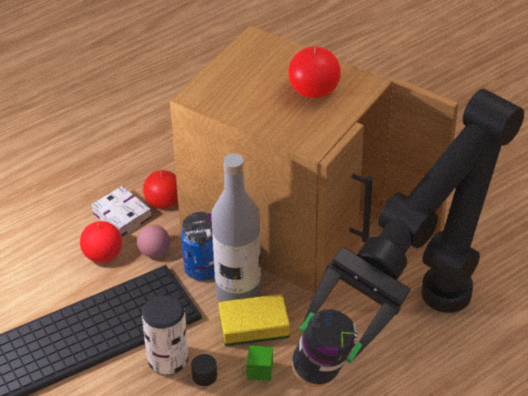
> What's the depth of the bottle at pixel (236, 237) in this frame?
A. 9.54 meters
B. 2.04 meters
C. 4.41 meters
B. 2.04 meters
> Tell me the distance from the viewpoint to the ball at pixel (153, 241).
A. 2.21 meters
B. 4.24 meters
C. 1.15 meters
A. 2.21 meters
> How far back from the lens is the keyboard at pixel (83, 333)?
A. 3.81 meters
B. 6.88 meters
C. 12.42 meters
D. 2.11 meters
D. 2.11 meters
> Tell me the distance from the viewpoint to the point at (181, 58).
A. 20.22 meters
B. 10.26 meters
C. 2.64 meters
D. 5.20 meters
C. 2.64 meters
> Camera-to-jar at pixel (323, 347) range?
A. 0.98 meters
B. 0.52 meters
C. 1.83 meters
D. 0.28 meters
C. 1.83 meters
> How far do you reckon the bottle at pixel (236, 237) is from the ball at pixel (153, 241)?
A. 0.41 meters
B. 0.22 meters
B. 0.22 meters
> I need to know: is the point at (394, 379) over 3 meters from the camera?
A. No
B. Yes
A. No
